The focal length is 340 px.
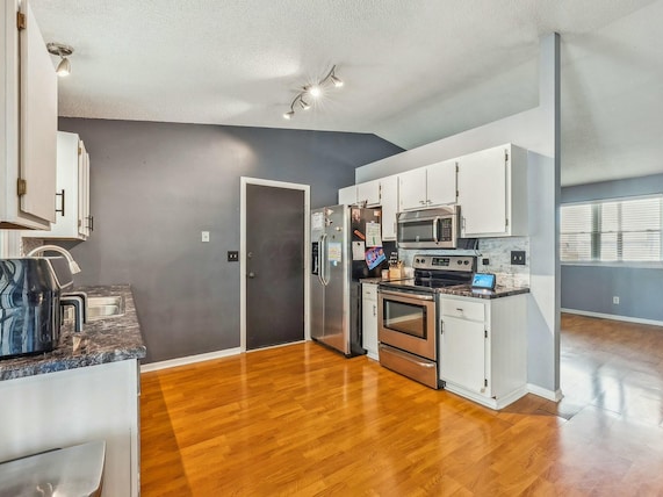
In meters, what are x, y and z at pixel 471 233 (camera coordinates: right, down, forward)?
(1.23, -0.13, 2.96)

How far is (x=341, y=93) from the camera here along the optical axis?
333 cm

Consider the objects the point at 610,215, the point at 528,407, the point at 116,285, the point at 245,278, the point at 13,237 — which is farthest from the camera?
the point at 610,215

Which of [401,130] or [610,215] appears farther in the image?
[610,215]

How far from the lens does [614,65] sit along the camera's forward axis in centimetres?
277

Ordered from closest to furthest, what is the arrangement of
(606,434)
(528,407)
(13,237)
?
(13,237)
(606,434)
(528,407)

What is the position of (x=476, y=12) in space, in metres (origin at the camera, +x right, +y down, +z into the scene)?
(0.94, -1.53, 2.18)

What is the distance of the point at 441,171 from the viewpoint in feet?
10.5

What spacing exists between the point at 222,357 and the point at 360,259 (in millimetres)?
1877

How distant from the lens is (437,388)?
284 centimetres

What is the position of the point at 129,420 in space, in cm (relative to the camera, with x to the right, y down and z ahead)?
(-68, 58, 115)

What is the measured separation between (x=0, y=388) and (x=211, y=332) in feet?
9.11

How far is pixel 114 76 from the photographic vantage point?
8.26 feet

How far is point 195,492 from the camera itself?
5.64ft

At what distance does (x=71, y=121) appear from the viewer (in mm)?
3132

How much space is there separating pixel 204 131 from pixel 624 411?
449 centimetres

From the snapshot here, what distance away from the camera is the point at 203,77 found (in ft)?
8.82

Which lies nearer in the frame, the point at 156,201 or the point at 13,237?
the point at 13,237

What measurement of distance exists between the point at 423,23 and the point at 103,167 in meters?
3.05

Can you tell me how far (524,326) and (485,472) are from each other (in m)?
1.36

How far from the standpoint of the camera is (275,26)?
84.8 inches

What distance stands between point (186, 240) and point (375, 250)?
2096 mm

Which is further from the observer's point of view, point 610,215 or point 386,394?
point 610,215
